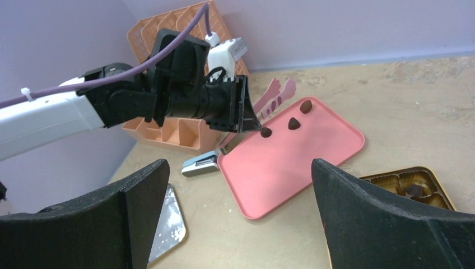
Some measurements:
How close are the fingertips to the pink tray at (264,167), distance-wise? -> approx 43.1 cm
